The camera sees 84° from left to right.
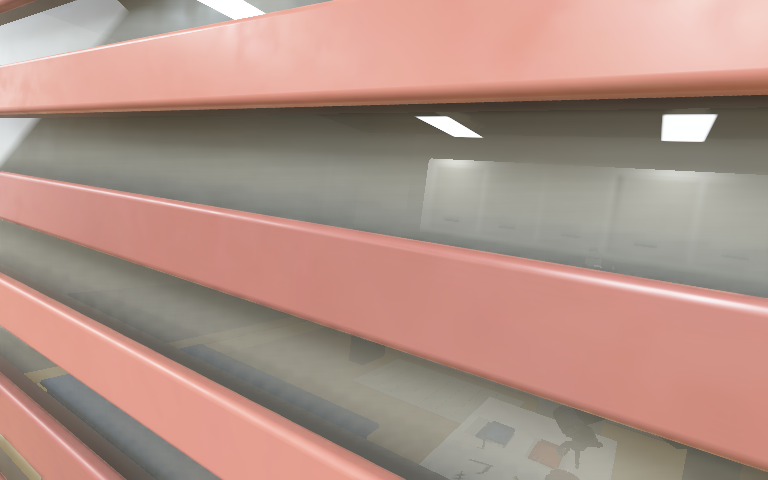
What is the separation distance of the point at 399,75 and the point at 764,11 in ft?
0.398

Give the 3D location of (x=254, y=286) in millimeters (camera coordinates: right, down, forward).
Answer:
(-72, 26, 237)

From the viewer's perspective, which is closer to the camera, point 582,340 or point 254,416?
point 582,340

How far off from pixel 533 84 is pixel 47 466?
1.622ft

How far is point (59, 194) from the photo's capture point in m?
0.369

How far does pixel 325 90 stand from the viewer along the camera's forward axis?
0.210m

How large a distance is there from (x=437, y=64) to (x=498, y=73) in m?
0.027

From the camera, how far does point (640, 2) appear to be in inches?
5.48

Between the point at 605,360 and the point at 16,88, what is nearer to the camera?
the point at 605,360

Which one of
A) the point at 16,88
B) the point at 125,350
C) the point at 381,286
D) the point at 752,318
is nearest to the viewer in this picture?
the point at 752,318

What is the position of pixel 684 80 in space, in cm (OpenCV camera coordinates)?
(9.4, -5.0, 13.3)

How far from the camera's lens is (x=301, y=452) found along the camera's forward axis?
219 mm

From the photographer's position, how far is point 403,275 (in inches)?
7.34

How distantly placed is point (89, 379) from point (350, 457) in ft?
0.830

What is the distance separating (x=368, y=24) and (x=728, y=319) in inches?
7.02

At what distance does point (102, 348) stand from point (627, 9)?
0.386 m

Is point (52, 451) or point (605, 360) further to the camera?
point (52, 451)

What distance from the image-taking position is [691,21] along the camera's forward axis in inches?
5.19

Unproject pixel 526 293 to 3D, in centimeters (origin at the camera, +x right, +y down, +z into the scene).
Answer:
(5.3, 2.0, 15.8)

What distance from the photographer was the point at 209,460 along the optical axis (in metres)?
0.259

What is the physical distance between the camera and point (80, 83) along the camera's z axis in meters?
0.348

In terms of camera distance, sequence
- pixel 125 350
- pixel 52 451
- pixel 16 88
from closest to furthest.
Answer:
pixel 125 350 → pixel 52 451 → pixel 16 88

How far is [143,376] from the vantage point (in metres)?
0.298
